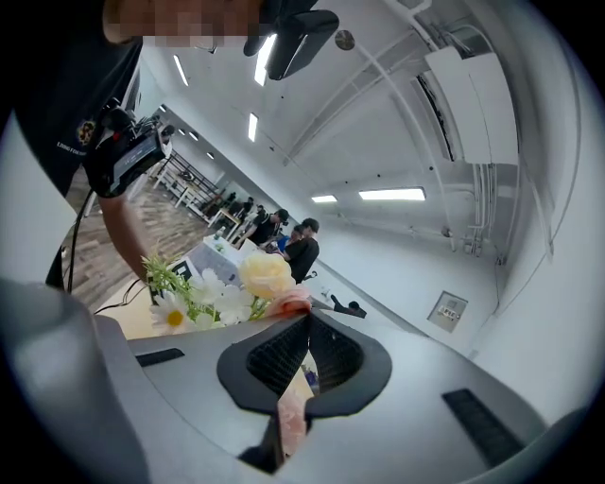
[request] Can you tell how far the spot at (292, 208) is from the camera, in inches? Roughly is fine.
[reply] Maybe 213 inches.
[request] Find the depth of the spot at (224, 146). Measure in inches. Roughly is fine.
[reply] The depth is 159 inches.
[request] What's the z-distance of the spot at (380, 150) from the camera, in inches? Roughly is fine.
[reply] It's 79 inches away.
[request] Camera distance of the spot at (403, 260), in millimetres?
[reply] 2615 millimetres or so.
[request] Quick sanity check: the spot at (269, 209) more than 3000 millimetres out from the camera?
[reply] Yes.
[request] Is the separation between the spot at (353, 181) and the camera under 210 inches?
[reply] Yes.
